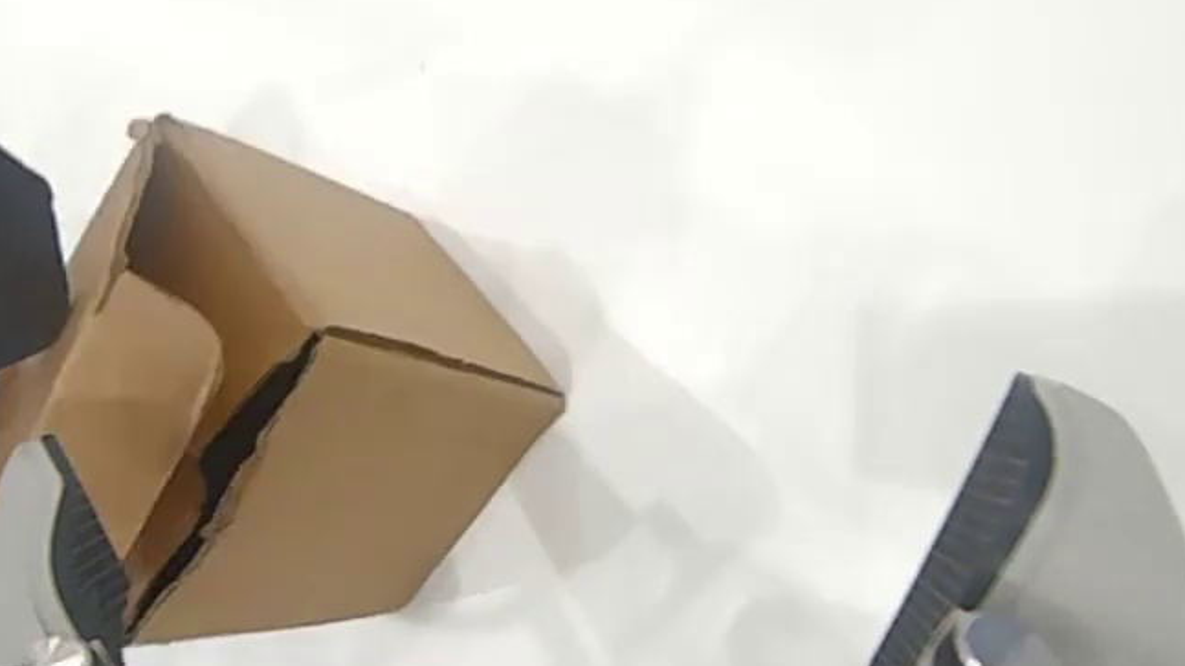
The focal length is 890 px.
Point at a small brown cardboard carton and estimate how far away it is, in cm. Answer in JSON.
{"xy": [287, 404], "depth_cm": 15.6}
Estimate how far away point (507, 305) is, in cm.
22.4
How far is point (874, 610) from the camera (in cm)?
16.6
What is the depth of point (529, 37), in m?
0.232
